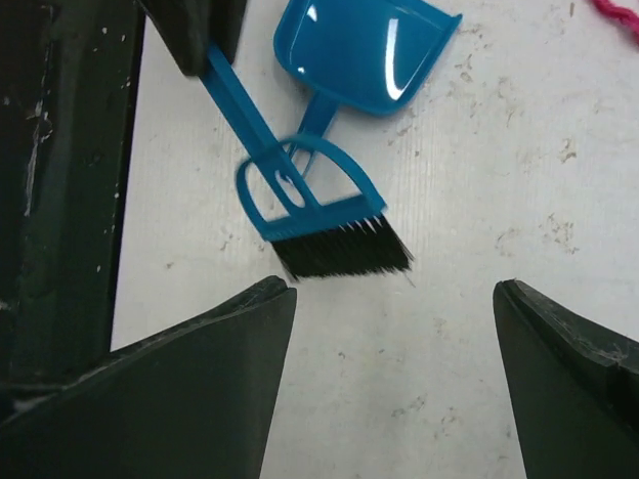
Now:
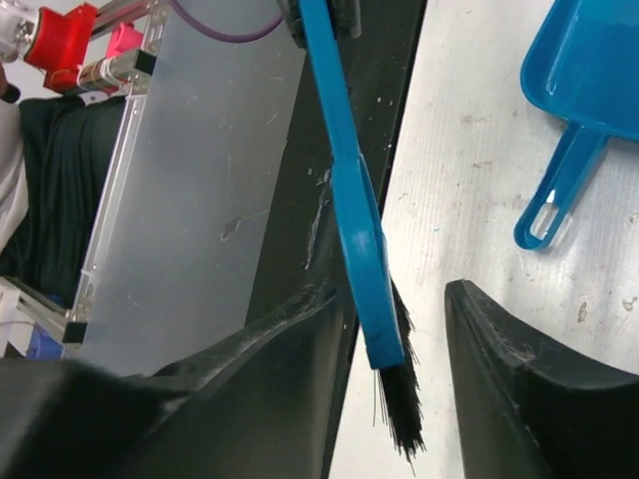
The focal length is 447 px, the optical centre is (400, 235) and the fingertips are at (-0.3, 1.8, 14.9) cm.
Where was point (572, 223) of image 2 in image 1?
[316, 162]
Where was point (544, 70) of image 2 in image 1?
[289, 40]
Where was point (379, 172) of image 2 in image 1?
[118, 111]
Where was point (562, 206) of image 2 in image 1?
[313, 150]
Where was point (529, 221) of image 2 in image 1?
[291, 158]
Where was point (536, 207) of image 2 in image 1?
[295, 147]
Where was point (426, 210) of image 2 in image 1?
[183, 151]
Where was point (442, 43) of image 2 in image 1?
out of view
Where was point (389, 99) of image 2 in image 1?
[120, 33]
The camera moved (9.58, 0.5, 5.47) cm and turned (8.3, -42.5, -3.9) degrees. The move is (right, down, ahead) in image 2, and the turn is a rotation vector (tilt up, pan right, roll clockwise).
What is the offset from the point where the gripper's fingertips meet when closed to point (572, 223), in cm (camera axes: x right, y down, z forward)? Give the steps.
In image 1: (316, 162)
Lens distortion: small
Without the rotation = (316, 162) rotated by (-8.3, 42.5, 3.9) degrees = (681, 231)
Parallax in x = 681 - 572 = 109 px
Pixels from centre = 681 - 400 = 281 px
Depth = (focal length * move right - pixels from centre * move ahead) / parallax = (447 * 9.58 - 281 * 5.47) / 109 = (4282.26 - 1537.07) / 109 = 2745.19 / 109 = 25.2 cm
Right of the camera = (x - centre x) * depth / focal length = (572 - 400) * 25.2 / 447 = 9.7 cm
Down from the camera = (y - centre y) * depth / focal length = (223 - 235) * 25.2 / 447 = -0.7 cm
From the fingertips = (right, down, depth) - fingertips = (9.7, -0.7, 25.2) - (-0.3, 1.8, 14.9) = (10.0, -2.5, 10.3) cm
Would closing now pinch that exact spot? no
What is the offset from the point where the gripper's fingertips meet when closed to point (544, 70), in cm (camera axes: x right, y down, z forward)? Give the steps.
In image 1: (289, 40)
Lens distortion: small
Without the rotation = (289, 40) rotated by (-8.3, 42.5, 3.9) degrees = (653, 103)
Parallax in x = 653 - 544 = 109 px
Pixels from centre = 653 - 400 = 253 px
Depth = (focal length * move right - pixels from centre * move ahead) / parallax = (447 * 9.58 - 253 * 5.47) / 109 = (4282.26 - 1383.91) / 109 = 2898.35 / 109 = 26.6 cm
Right of the camera ≈ 8.7 cm
Down from the camera ≈ -10.0 cm
From the fingertips = (right, down, depth) - fingertips = (8.7, -10.0, 26.6) - (-0.3, 1.8, 14.9) = (9.0, -11.8, 11.7) cm
Would closing now pinch that exact spot? no
